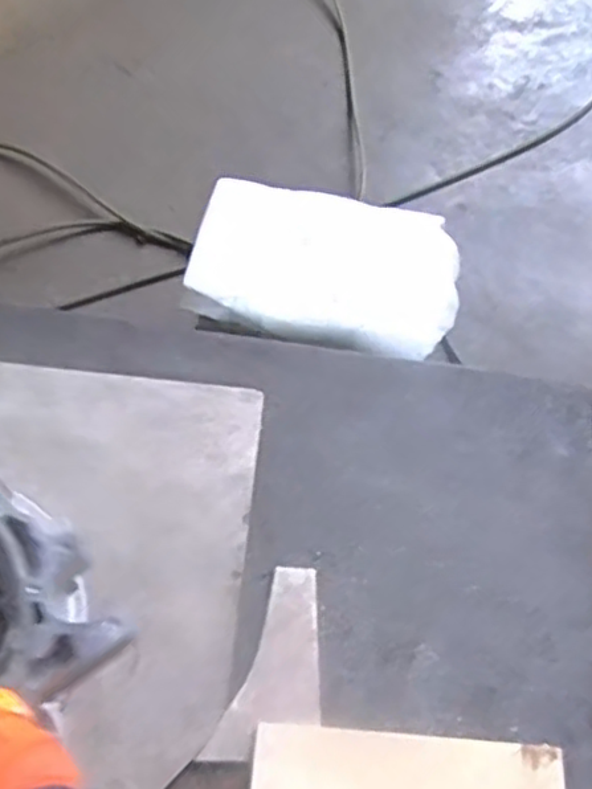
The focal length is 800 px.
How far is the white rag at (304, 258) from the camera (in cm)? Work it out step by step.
Edges: (192, 246), (458, 292)
Real span ≈ 37.5 cm
Span in the image = √((458 − 192)² + (292 − 246)²) = 270 px
Depth = focal length × real span / span in the image = 800 × 37.5 / 270 = 111.1 cm
